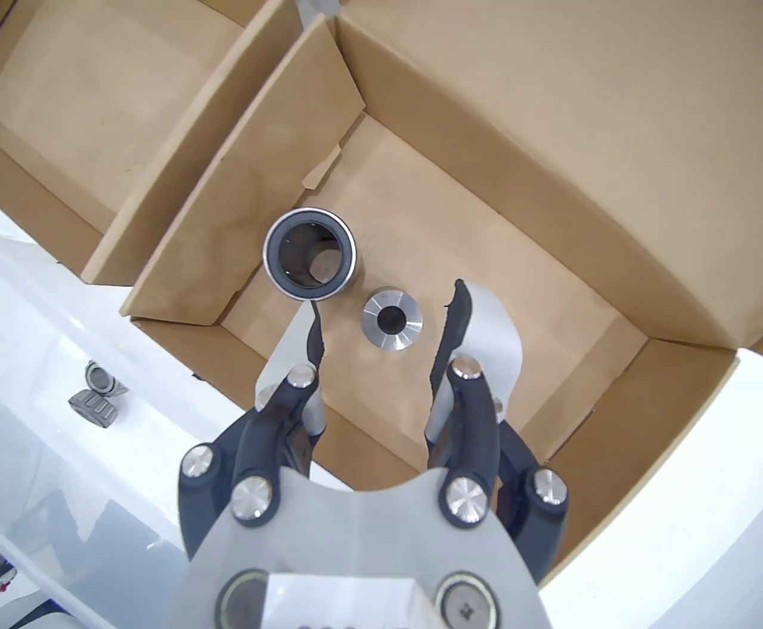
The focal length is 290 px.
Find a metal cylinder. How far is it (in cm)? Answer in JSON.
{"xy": [311, 256], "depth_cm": 20.6}
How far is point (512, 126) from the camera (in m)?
0.140
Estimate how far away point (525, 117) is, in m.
0.136
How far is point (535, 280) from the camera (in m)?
0.214
